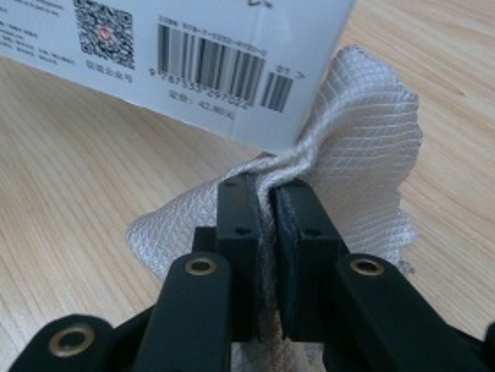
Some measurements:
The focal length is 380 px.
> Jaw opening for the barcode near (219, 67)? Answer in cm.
Approximately 1.0 centimetres.
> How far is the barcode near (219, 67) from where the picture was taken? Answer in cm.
Roughly 8.7 centimetres.
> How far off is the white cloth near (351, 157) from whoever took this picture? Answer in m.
0.117 metres.
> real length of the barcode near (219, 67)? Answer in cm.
2.4 centimetres or so.
